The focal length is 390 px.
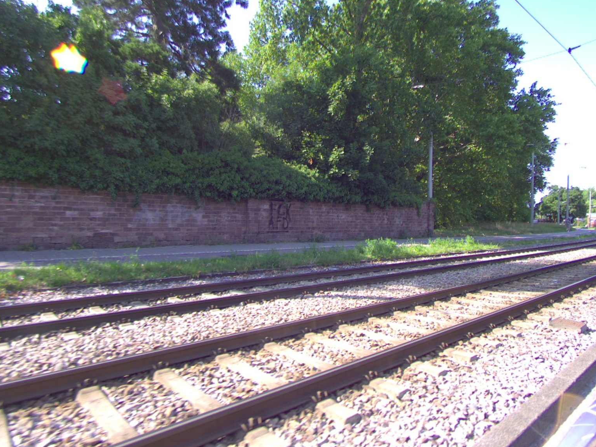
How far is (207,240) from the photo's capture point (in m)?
15.5

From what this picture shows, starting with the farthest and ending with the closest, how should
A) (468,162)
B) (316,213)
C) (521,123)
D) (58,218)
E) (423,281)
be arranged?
(468,162) > (521,123) > (316,213) > (58,218) > (423,281)

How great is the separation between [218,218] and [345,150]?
10.1 meters

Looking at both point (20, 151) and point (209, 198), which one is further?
point (209, 198)

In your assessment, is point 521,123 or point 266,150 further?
point 521,123

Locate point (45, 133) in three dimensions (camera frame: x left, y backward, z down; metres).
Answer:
(7.46, -11.22, -2.57)

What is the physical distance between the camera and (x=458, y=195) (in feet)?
113

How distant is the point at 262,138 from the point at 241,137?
239cm

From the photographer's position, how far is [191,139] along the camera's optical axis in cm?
1525

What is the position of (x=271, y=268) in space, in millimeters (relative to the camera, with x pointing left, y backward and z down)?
(720, -10354, 1173)

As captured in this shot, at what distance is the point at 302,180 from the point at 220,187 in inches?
173

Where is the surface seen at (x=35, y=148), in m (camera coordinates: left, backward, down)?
(7.76, -11.22, -2.13)

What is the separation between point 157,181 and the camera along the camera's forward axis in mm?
13778

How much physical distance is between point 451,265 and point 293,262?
5.45 metres

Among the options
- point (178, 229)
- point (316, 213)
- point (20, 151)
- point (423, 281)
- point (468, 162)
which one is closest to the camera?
point (423, 281)

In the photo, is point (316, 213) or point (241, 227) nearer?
point (241, 227)

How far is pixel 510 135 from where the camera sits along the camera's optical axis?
27.0 metres

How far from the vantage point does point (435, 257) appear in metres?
15.1

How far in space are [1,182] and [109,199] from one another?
3007 mm

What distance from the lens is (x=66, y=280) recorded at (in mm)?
7386

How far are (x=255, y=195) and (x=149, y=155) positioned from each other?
15.5 ft

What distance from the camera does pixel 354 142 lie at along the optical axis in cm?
1982

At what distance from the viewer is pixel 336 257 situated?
40.2 ft
